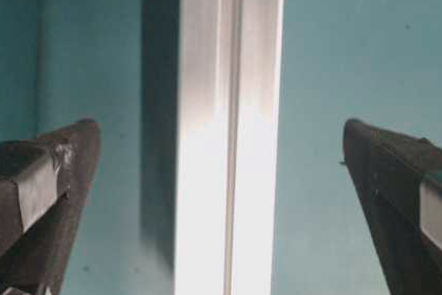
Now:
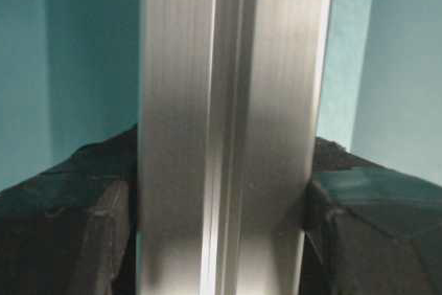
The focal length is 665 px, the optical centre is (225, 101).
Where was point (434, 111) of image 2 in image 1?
out of view
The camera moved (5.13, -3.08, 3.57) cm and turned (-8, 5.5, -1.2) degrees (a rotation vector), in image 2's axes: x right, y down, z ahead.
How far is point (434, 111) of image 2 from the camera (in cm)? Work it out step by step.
Same point in image 1: out of view, so can't triangulate
Estimated depth ≈ 20.1 cm
